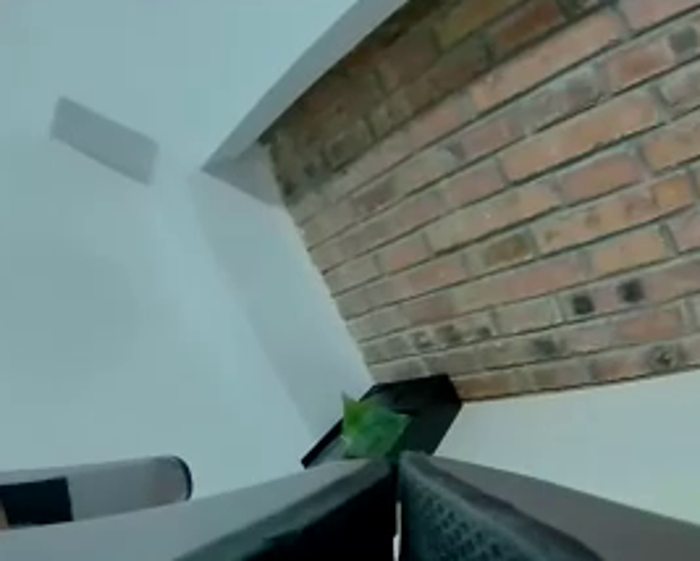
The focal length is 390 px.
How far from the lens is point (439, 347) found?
77.8 cm

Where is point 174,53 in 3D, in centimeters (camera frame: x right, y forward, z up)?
(-36.6, 70.5, 45.4)

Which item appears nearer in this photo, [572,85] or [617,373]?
[572,85]

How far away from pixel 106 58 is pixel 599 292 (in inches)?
42.86

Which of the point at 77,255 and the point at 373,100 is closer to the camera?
the point at 373,100

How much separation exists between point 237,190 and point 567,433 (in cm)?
80.1

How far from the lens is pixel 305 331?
874 mm

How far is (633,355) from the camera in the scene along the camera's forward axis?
532 mm

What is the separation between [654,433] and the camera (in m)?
0.429

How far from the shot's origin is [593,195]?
494 millimetres

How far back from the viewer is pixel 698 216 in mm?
409

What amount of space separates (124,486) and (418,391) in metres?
0.663

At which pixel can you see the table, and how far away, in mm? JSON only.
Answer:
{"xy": [677, 454], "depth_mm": 375}

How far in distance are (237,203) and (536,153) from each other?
0.619 meters

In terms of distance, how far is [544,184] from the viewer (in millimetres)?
536

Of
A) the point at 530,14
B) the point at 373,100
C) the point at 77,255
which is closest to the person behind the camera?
the point at 530,14

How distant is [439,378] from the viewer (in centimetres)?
75.7

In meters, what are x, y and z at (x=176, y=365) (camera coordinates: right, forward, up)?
(-0.364, 0.798, -0.180)
